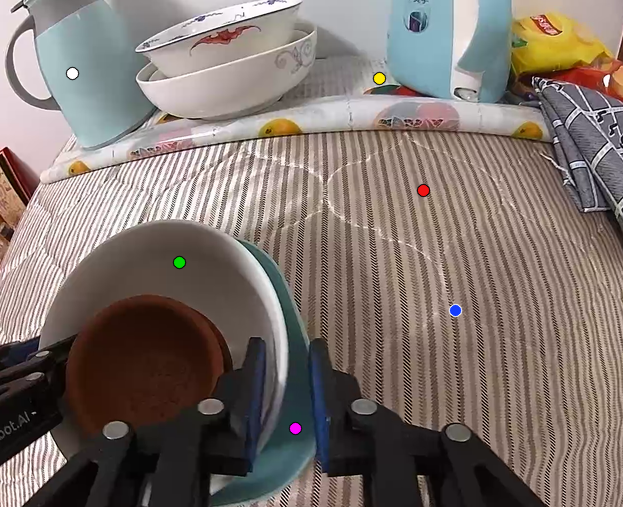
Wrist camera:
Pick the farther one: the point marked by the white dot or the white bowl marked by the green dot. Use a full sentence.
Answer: Of the point marked by the white dot and the white bowl marked by the green dot, the more distant from the viewpoint is the point marked by the white dot.
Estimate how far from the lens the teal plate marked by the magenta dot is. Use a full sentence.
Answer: From the look of it, the teal plate marked by the magenta dot is 11.0 centimetres from the camera.
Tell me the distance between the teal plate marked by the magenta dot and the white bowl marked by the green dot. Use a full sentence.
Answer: The actual distance between the teal plate marked by the magenta dot and the white bowl marked by the green dot is close to 9.1 centimetres.
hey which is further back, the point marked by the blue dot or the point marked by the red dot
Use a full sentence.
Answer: Comparing the point marked by the blue dot with the point marked by the red dot, the object at greater depth is the point marked by the red dot.
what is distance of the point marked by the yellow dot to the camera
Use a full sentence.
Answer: The point marked by the yellow dot lies at roughly 32.2 centimetres from the camera.
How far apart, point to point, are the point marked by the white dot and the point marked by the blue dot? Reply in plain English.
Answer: Straight-line distance, the point marked by the white dot to the point marked by the blue dot: 43.1 centimetres.
